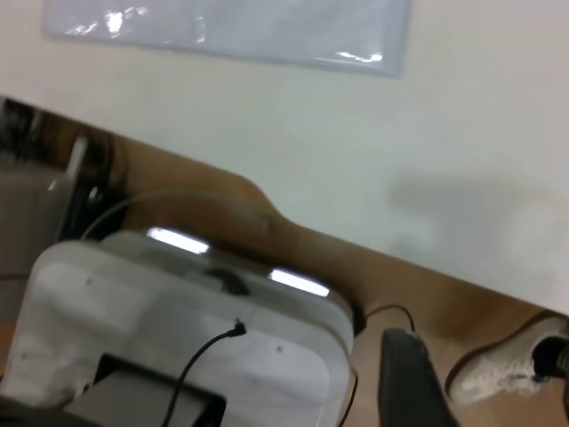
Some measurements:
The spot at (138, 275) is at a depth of 71.0 cm.
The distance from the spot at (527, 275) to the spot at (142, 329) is 47.2 cm.
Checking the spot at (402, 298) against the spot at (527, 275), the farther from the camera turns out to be the spot at (402, 298).
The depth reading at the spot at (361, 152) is 46.0 cm.
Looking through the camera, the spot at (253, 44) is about 46.5 cm away.
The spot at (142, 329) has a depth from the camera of 70.7 cm.
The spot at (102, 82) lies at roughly 49.3 cm from the camera.
